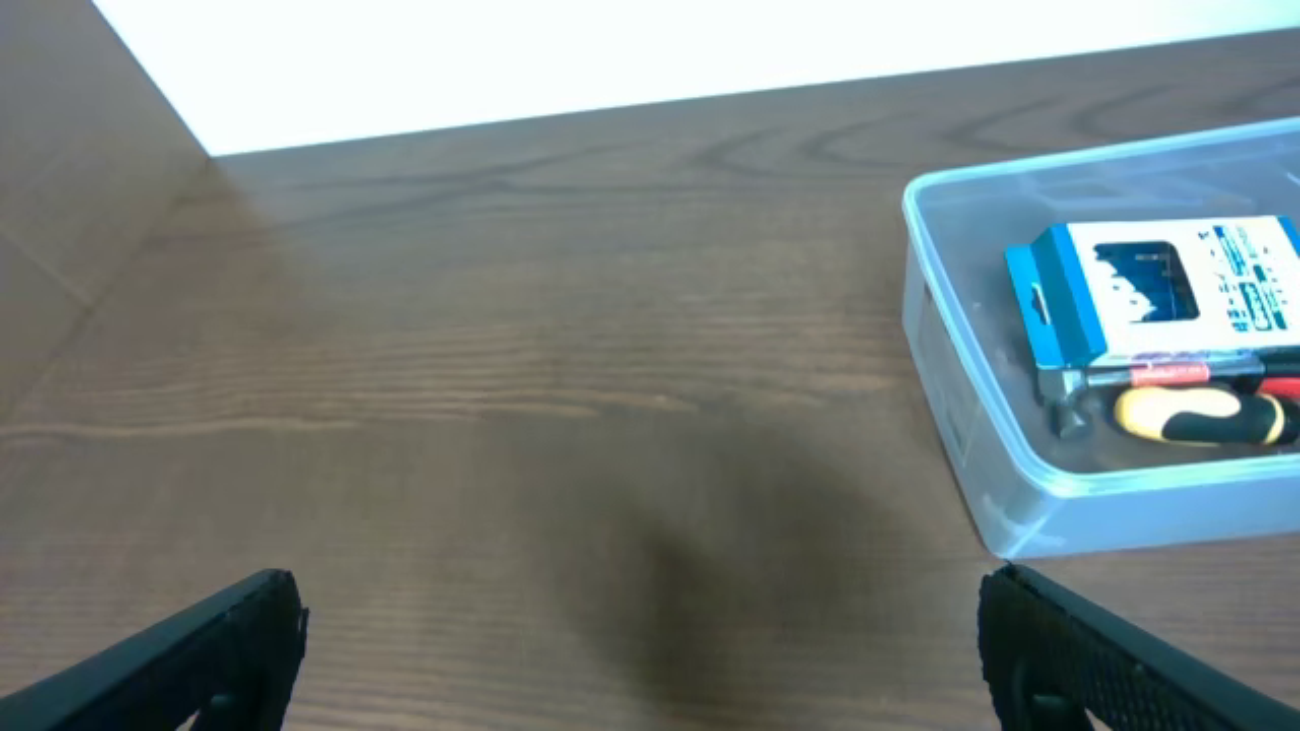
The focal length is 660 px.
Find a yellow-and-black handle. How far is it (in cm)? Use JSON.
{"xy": [1166, 415], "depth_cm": 31.5}
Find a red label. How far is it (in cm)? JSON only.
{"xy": [1162, 374], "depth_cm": 32.8}
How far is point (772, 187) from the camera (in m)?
0.512
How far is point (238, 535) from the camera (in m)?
0.387
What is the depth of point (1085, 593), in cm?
29.9
